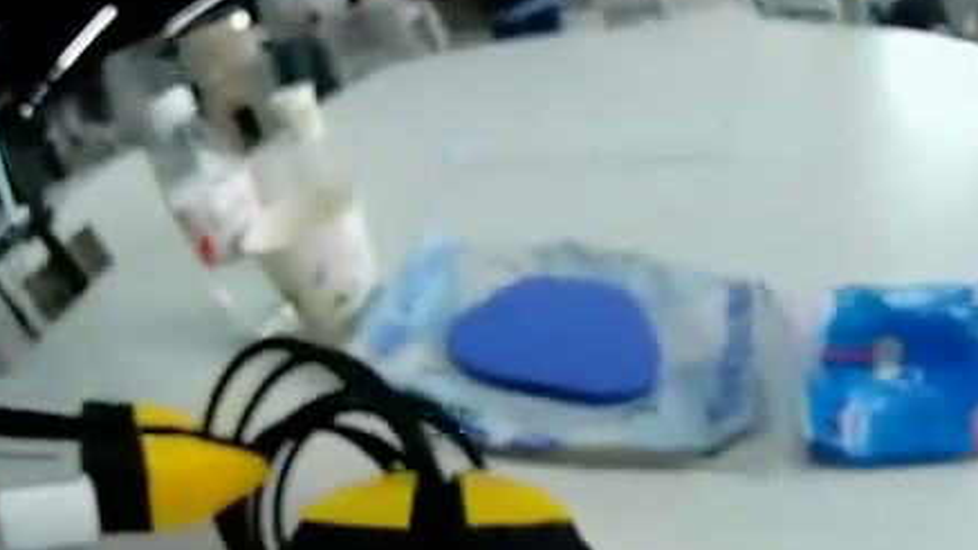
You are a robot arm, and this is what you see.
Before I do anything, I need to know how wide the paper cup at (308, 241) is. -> ~6.2 centimetres.
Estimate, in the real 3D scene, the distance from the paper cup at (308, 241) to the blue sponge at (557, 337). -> ~13.5 centimetres.
